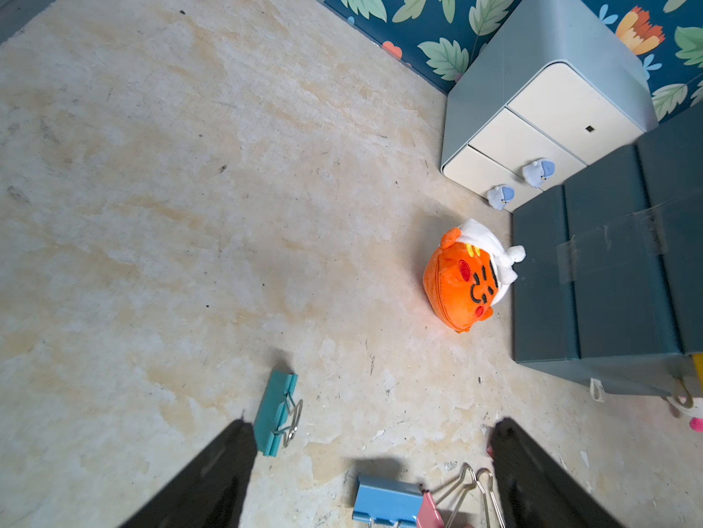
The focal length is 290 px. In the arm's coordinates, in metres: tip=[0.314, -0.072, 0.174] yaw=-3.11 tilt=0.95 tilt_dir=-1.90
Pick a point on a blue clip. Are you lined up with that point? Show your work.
Blue clip: pixel (387, 501)
Spot straight below the gripper: (289, 413)
Gap right in the image ≈ 0.079 m
Gap up in the image ≈ -0.059 m
Image right, in the arm's axes = (cos(yaw), sin(yaw)) = (cos(-3.11), sin(-3.11)) = (-1.000, -0.032)
Image up, in the arm's axes = (-sin(yaw), cos(yaw)) = (0.032, -1.000)
Move = gap right * image right + gap up * image up = 0.079 * (-1.000, -0.032) + (-0.059) * (0.032, -1.000) = (-0.081, 0.056) m
New position = tip + move = (0.314, -0.072) + (-0.081, 0.056) = (0.233, -0.016) m
Distance to move = sqrt((-0.081)^2 + 0.056^2) = 0.098 m
Lined up (within 0.02 m)? 0.098 >= 0.02, so no
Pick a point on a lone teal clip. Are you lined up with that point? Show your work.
Lone teal clip: pixel (275, 413)
Spot straight below the gripper: (289, 413)
Gap right in the image ≈ -0.010 m
Gap up in the image ≈ 0.000 m
Image right, in the arm's axes = (cos(yaw), sin(yaw)) = (cos(-3.11), sin(-3.11)) = (-1.000, -0.032)
Image up, in the arm's axes = (-sin(yaw), cos(yaw)) = (0.032, -1.000)
Move = gap right * image right + gap up * image up = -0.010 * (-1.000, -0.032) + 0.000 * (0.032, -1.000) = (0.010, 0.000) m
New position = tip + move = (0.314, -0.072) + (0.010, 0.000) = (0.324, -0.072) m
Distance to move = sqrt(0.010^2 + 0.000^2) = 0.010 m
Lined up (within 0.02 m)? 0.010 < 0.02, so yes
